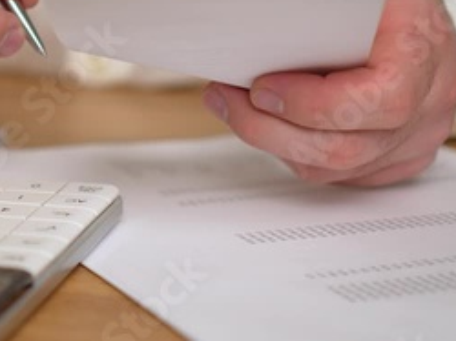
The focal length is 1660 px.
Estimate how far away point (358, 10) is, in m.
0.620
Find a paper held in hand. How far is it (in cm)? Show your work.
Location: (238, 11)
Endpoints: (55, 26), (383, 0)
Size in pixels = √((383 - 55)² + (26 - 0)²) = 329 px
Physical size ≈ 12.4 cm
Depth = focal length × physical size / size in pixels = 1660 × 12.4 / 329 = 62.6 cm
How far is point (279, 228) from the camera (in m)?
0.676
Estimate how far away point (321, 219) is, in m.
0.690
